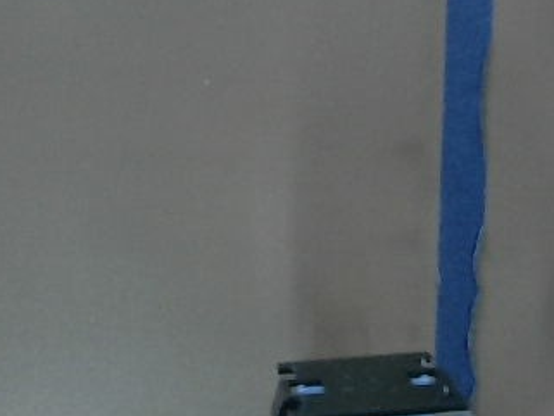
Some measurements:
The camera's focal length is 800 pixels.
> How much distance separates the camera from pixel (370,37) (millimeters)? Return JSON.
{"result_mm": 171}
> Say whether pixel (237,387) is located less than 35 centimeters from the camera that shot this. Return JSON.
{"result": true}
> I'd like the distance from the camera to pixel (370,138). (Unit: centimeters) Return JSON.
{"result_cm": 17.3}
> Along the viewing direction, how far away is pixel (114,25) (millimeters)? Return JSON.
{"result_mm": 176}
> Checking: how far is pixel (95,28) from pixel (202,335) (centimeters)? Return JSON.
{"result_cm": 7.1}
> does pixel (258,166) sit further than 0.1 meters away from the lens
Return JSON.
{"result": true}
